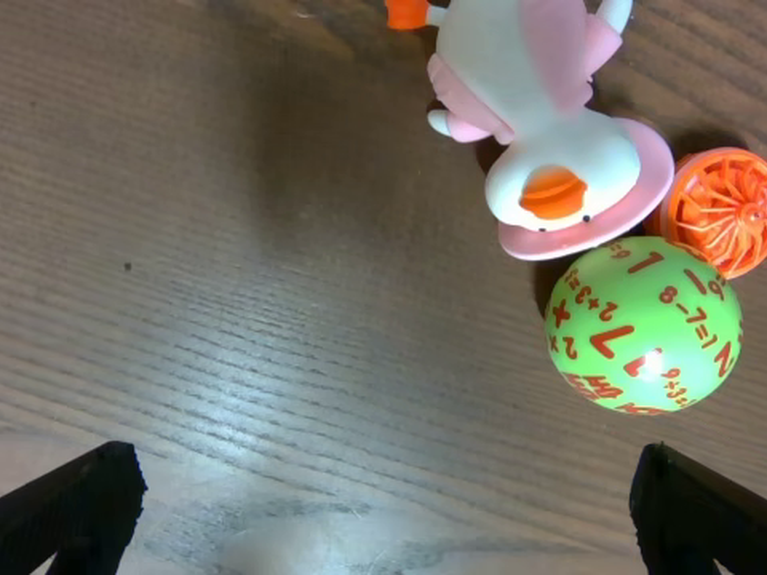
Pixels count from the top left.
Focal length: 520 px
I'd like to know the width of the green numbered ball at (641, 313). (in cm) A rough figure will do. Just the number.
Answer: 6
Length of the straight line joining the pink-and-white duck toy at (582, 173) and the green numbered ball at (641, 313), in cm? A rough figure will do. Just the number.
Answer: 5
